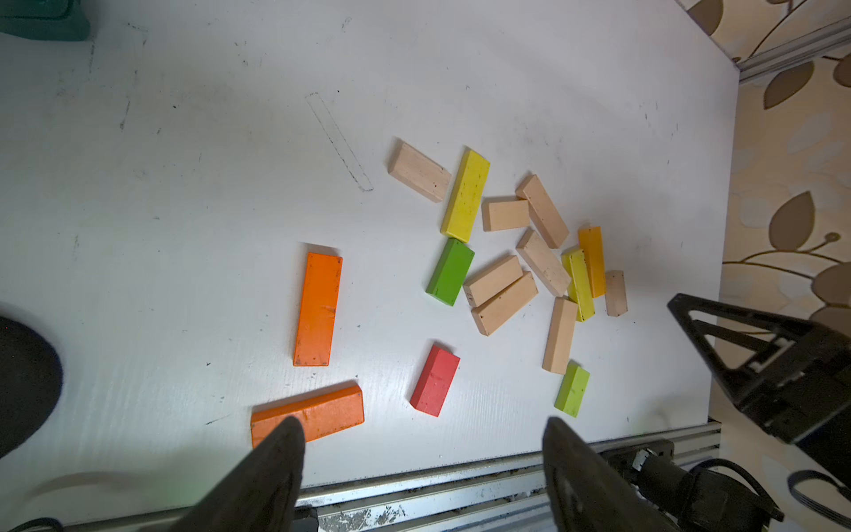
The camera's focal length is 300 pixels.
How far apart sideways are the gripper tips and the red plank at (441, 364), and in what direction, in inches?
0.7 inches right
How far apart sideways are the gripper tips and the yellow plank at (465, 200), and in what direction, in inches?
1.8 inches right
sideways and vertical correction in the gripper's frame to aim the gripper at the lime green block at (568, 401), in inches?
7.5 inches right / 9.3 inches down
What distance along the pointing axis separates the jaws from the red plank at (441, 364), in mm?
around 163 millimetres
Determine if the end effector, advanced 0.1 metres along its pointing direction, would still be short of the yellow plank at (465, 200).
yes
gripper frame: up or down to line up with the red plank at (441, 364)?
down
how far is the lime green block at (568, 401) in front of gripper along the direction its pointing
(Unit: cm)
around 20.7 centimetres
